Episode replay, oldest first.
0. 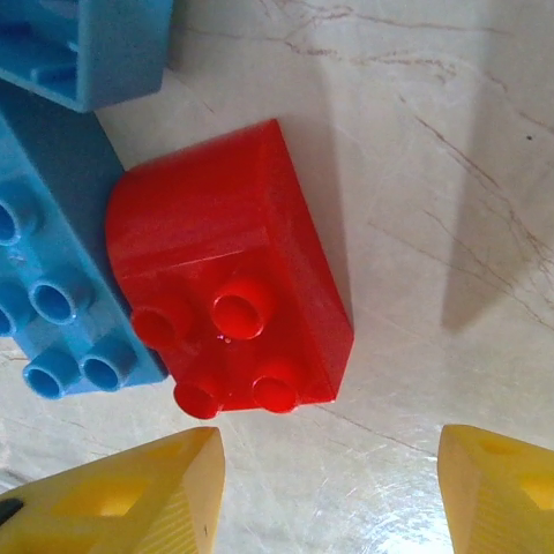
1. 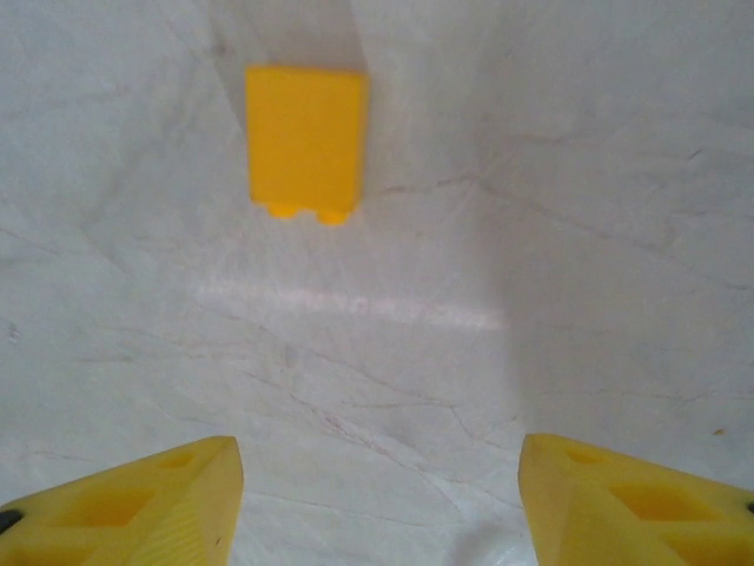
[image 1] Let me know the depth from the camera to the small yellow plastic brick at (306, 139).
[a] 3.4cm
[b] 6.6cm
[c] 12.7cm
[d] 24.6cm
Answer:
[c] 12.7cm
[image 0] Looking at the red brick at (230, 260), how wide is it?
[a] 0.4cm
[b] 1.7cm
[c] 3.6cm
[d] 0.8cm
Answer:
[c] 3.6cm
